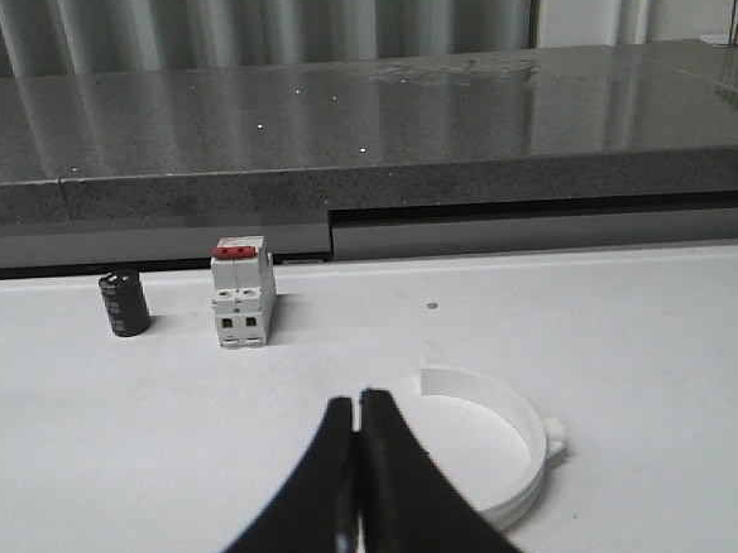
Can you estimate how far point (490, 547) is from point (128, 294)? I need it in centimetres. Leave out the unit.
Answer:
45.3
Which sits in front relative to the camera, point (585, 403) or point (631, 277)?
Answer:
point (585, 403)
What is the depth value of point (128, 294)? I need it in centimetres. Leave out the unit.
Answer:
47.5
